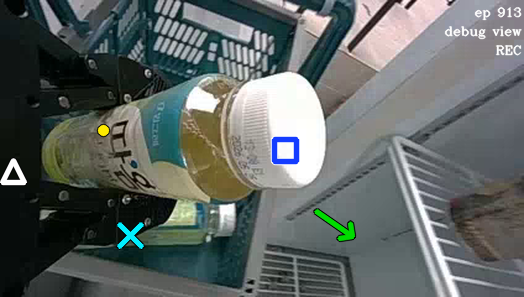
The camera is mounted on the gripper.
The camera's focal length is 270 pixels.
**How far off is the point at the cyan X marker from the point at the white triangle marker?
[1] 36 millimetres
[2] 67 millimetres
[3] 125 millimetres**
2

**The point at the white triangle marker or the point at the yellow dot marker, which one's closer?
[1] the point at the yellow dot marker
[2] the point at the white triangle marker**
2

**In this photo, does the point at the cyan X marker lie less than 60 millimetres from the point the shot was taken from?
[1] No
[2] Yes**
1

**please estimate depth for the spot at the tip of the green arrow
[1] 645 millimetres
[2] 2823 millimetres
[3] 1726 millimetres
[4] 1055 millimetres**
1

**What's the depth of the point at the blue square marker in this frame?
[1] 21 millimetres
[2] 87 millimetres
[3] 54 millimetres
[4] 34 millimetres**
2

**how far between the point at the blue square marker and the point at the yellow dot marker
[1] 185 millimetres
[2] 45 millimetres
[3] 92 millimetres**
3

